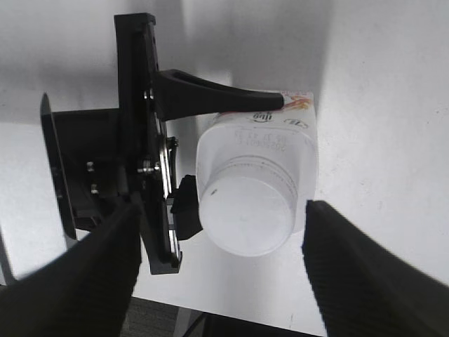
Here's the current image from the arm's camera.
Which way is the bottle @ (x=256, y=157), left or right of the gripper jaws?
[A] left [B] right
B
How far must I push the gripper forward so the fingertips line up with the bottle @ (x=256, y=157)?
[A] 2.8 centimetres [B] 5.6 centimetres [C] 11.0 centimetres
A
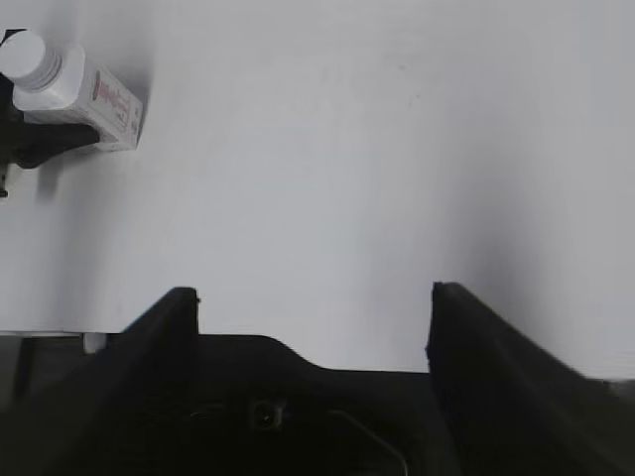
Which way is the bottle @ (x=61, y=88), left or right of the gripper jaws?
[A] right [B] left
B
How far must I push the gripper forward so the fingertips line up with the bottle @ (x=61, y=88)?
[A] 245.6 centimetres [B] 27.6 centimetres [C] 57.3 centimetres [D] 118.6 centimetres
B
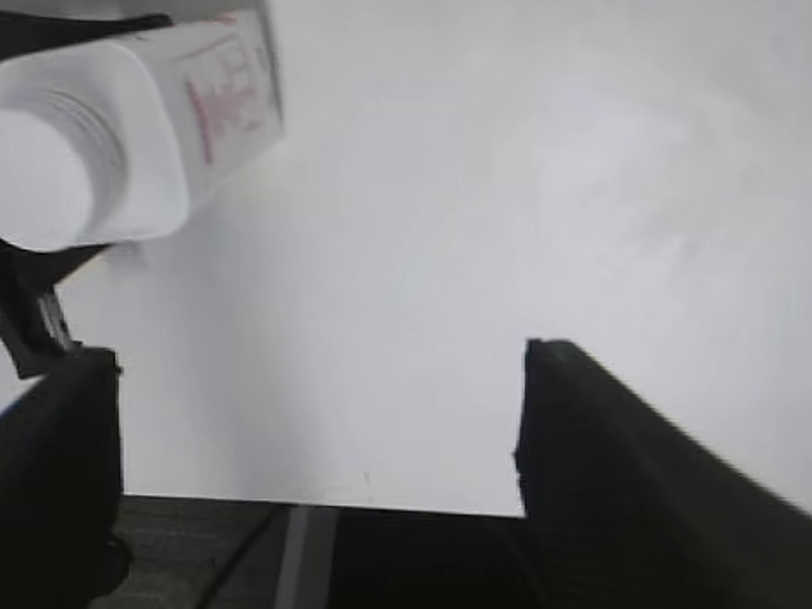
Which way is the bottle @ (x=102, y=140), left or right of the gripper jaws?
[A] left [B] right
A
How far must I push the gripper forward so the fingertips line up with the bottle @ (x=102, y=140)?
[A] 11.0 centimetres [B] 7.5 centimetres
A
